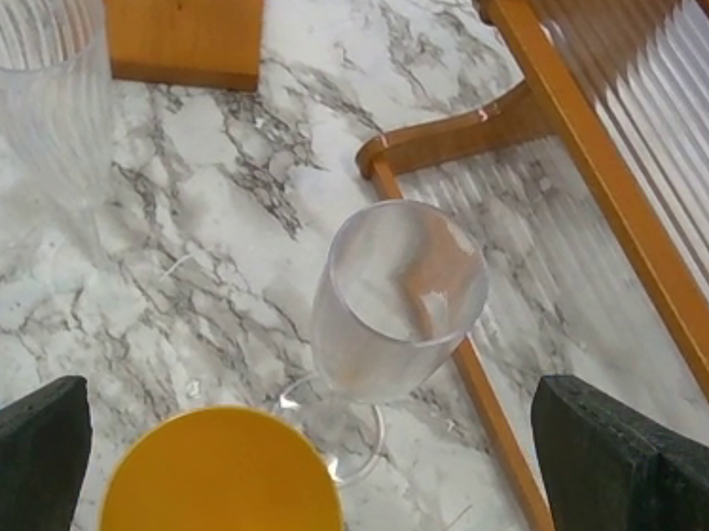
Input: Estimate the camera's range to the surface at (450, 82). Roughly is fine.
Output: In camera coordinates, the surface at (450, 82) has a depth of 561 millimetres.
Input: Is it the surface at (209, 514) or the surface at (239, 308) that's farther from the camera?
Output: Of the surface at (209, 514) and the surface at (239, 308), the one sitting further away is the surface at (239, 308).
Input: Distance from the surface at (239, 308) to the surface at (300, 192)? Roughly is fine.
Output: distance from the surface at (300, 192) to the surface at (239, 308) is roughly 92 millimetres
